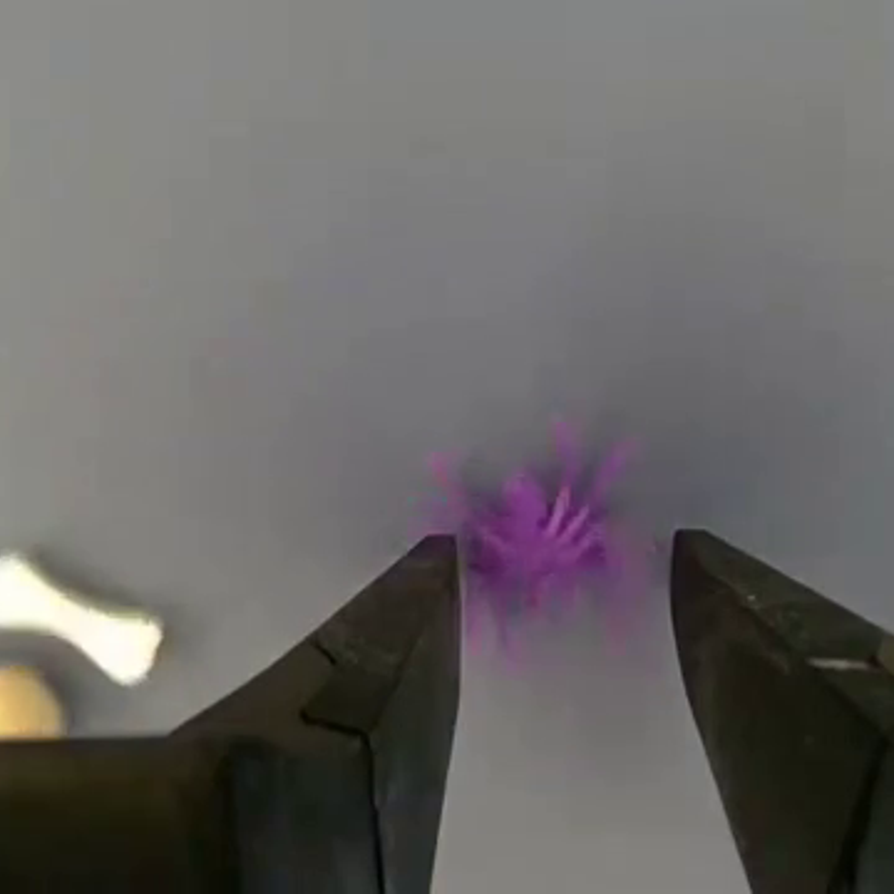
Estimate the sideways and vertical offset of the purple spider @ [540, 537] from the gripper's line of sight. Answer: left by 0.4cm / up by 0.5cm
